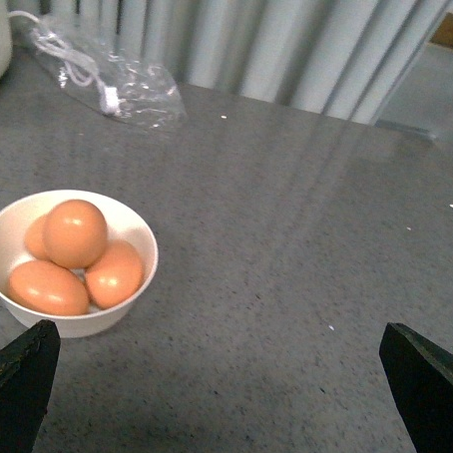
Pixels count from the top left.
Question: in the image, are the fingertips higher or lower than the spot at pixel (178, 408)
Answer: The fingertips are higher in the image.

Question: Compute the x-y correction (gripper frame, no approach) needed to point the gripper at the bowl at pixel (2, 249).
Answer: Move the gripper 5.3 in to the left and 2.9 in down.

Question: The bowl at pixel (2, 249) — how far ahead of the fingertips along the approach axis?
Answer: Close to 6.5 in.

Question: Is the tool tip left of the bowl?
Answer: no

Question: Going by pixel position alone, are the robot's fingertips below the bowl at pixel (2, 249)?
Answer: Yes.

